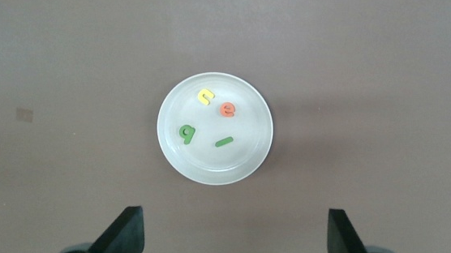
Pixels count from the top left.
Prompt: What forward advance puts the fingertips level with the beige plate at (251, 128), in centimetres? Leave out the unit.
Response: 39.0

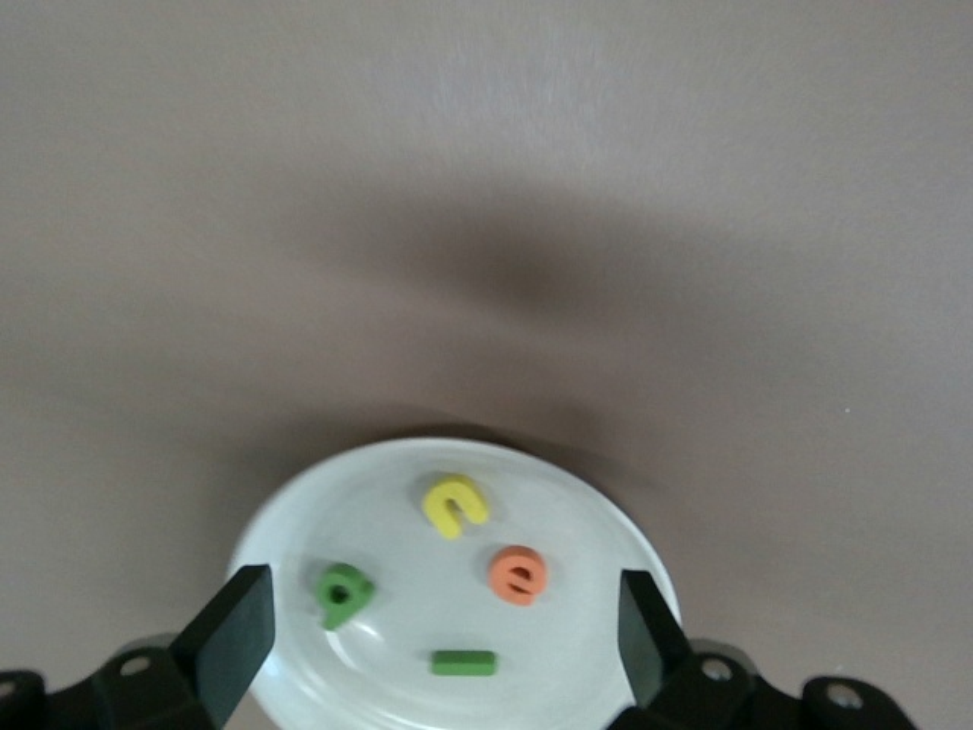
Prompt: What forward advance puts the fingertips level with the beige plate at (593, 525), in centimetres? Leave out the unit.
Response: 8.7

